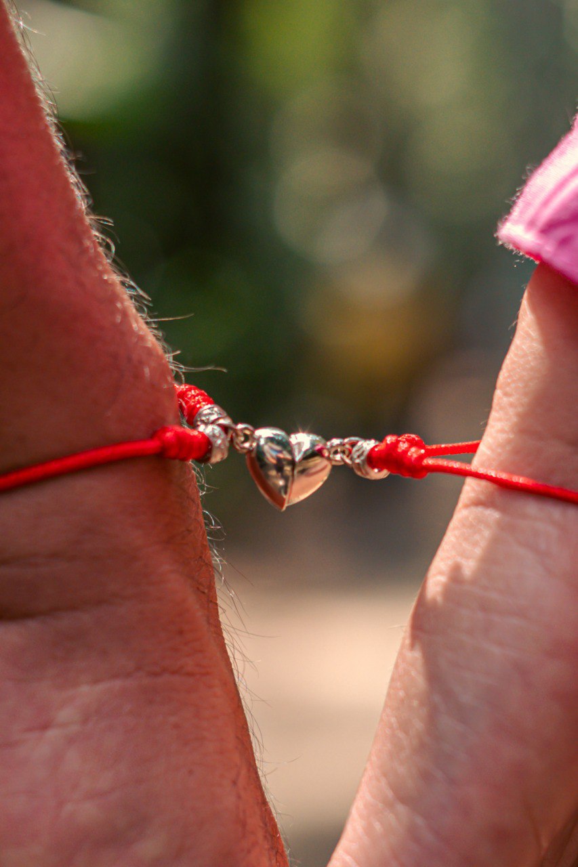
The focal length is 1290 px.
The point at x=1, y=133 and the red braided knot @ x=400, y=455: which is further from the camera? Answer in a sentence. The red braided knot @ x=400, y=455 is farther.
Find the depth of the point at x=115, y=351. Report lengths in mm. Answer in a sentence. The depth is 195 millimeters.
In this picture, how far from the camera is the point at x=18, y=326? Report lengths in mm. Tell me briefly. 185 millimeters, roughly.
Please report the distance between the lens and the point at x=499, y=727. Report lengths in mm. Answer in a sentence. Its depth is about 200 millimeters.
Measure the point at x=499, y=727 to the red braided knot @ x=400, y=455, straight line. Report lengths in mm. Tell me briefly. Looks like 49 millimeters.
